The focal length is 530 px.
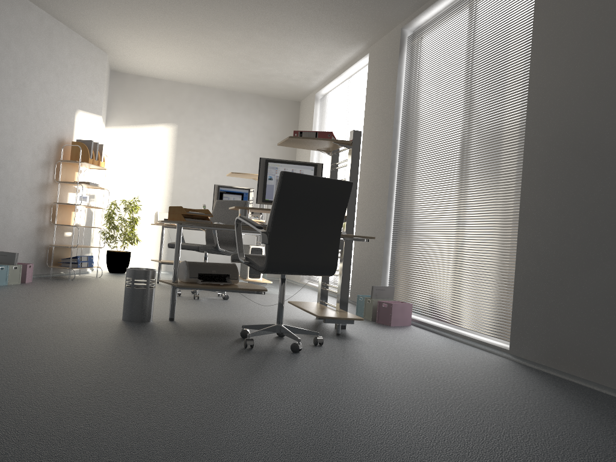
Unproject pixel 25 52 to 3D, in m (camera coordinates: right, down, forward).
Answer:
(-3.02, -1.92, 5.71)

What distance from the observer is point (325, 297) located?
4622mm

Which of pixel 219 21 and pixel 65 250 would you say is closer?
pixel 219 21

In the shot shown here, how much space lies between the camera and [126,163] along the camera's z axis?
810 cm

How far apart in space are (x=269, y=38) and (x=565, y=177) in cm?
412

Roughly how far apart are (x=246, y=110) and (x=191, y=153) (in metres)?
1.14

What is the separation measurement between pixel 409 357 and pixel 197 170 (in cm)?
591

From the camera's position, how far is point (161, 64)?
7.51 metres

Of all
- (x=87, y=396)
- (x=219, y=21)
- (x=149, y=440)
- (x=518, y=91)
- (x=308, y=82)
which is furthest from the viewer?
(x=308, y=82)

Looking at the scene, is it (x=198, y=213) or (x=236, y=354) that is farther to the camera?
(x=198, y=213)

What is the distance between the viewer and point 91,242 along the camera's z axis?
7.31 metres

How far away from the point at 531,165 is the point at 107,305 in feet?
11.2

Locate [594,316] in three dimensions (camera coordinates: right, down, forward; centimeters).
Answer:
(156, 46, 290)

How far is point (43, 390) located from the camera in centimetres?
207

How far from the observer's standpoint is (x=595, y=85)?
3029 mm

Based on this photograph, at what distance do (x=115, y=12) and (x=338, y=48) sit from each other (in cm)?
254

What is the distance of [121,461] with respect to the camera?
1.49 m

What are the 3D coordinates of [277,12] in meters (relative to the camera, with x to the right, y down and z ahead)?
(-0.31, -2.25, 5.49)

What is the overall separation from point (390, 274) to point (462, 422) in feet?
11.0

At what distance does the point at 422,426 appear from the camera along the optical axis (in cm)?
200

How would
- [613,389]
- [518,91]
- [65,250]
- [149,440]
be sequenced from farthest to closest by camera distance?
[65,250], [518,91], [613,389], [149,440]

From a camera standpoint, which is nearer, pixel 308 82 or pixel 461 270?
pixel 461 270

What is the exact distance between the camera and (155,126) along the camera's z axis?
8.23 meters
